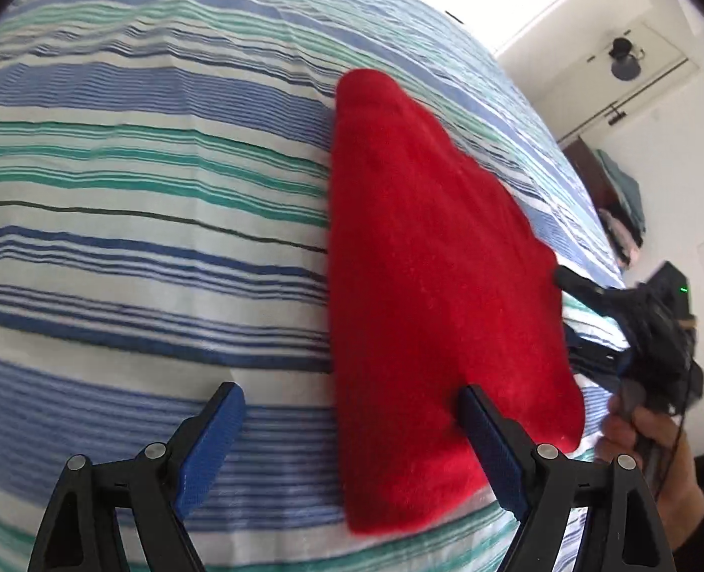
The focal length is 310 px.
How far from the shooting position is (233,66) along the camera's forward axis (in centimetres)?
14.6

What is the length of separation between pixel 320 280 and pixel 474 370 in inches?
2.87

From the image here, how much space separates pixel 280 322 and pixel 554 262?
233 mm

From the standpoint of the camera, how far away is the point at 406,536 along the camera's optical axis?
0.299ft

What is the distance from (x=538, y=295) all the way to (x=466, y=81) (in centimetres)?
38.1

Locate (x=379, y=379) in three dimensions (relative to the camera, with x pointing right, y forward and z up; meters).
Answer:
(0.010, 0.102, -0.032)

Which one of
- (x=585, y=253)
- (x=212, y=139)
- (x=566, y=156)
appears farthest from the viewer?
(x=566, y=156)

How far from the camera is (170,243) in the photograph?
0.095 meters

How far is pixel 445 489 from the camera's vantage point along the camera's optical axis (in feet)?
0.310

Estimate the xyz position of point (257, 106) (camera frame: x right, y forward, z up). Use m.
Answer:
(-0.051, 0.141, 0.098)

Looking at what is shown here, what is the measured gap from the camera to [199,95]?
12.5 centimetres

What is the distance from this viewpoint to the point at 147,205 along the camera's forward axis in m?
0.096

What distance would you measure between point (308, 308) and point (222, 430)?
0.054m

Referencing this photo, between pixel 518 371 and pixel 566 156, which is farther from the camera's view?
pixel 566 156

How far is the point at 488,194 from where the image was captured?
0.197 m

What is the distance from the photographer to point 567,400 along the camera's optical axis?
0.153 metres

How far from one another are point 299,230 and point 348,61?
0.628 feet

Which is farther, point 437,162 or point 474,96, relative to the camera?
point 474,96

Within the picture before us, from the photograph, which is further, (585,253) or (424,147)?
(585,253)

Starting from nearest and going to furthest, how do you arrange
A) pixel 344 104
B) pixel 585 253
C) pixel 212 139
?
pixel 212 139 < pixel 344 104 < pixel 585 253

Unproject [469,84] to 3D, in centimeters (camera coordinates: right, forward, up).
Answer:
(17.9, 37.4, 31.2)

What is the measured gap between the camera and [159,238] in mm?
94

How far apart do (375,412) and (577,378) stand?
0.223 meters
